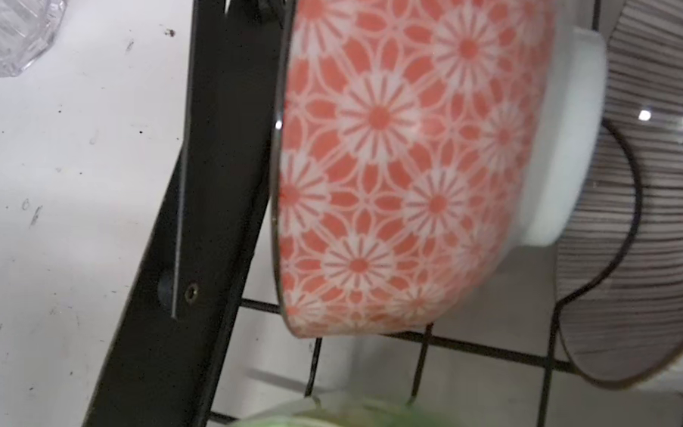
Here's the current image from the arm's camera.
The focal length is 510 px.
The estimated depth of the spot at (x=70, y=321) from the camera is 22.3 centimeters.
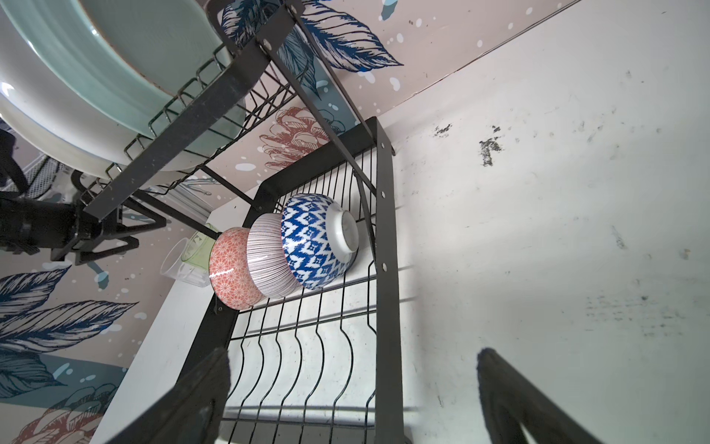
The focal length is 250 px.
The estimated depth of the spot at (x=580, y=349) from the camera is 18.1 centimeters.
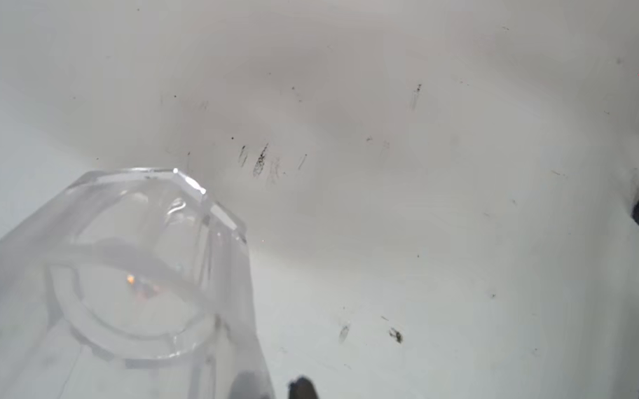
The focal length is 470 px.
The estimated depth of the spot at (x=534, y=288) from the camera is 24.4 centimeters.
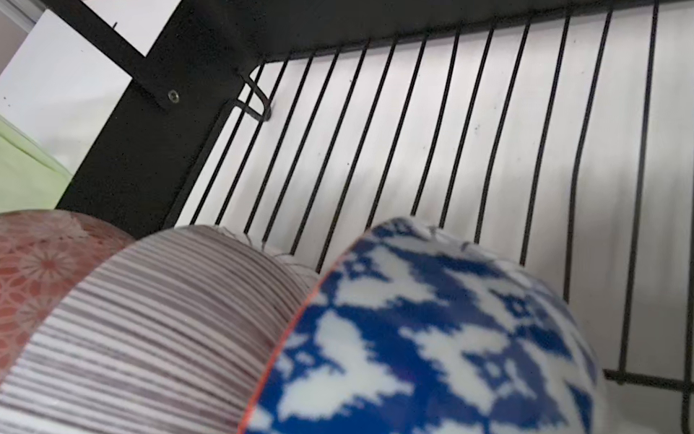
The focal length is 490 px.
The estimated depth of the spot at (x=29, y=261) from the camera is 15.9 centimeters.
